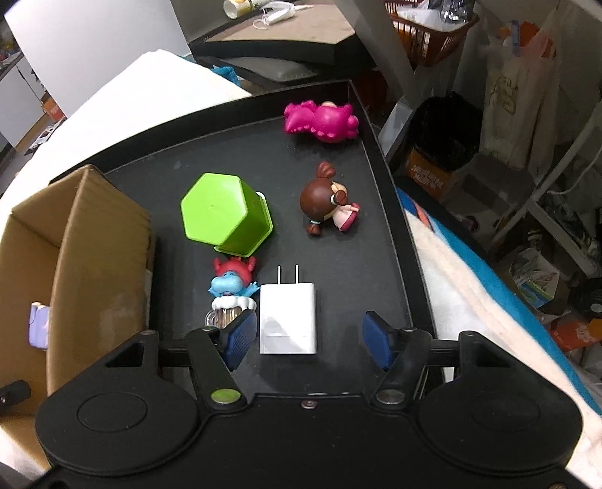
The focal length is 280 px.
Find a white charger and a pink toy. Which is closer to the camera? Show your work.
White charger: at (287, 306), depth ≈ 17.6 cm
Pink toy: at (331, 123), depth ≈ 21.8 cm
Comparison: 17.6 < 21.8
Closer: white charger
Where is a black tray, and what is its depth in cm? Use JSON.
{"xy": [360, 270], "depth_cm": 19.9}
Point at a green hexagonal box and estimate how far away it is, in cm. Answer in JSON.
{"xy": [224, 214], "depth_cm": 16.8}
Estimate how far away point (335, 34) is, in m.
0.399
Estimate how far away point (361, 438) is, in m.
0.044
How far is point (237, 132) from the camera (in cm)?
26.4
